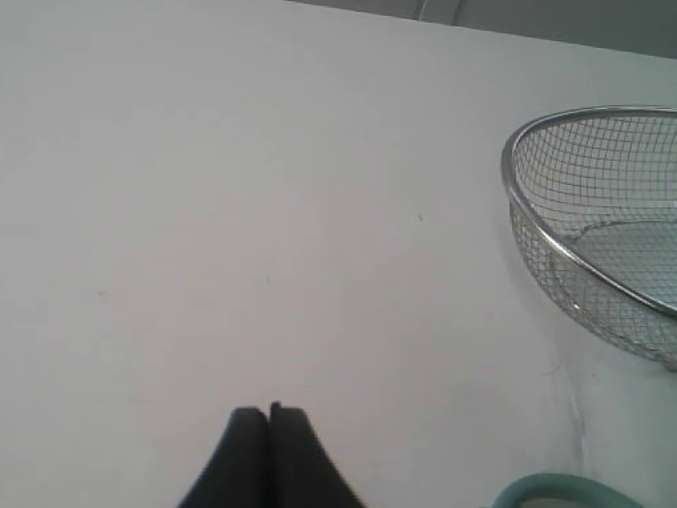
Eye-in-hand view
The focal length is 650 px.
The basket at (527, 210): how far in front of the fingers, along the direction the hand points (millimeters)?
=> 229
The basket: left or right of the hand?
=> right
